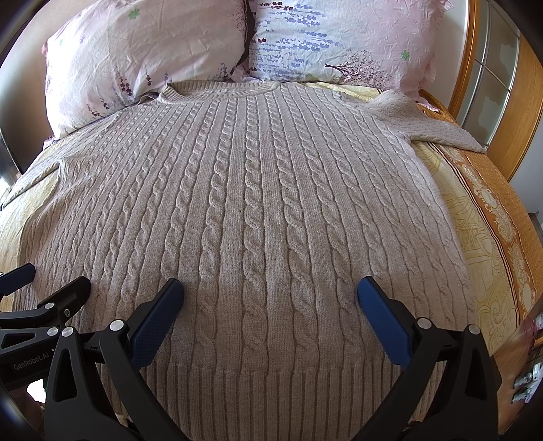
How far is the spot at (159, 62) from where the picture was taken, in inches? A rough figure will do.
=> Close to 10 inches.
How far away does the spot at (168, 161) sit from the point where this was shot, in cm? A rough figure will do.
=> That's 18 centimeters.
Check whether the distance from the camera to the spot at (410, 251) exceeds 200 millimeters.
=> nope
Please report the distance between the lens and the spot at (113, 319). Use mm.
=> Roughly 86 millimeters.
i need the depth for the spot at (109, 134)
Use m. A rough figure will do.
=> That's 0.24 meters.
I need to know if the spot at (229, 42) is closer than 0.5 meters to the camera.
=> yep
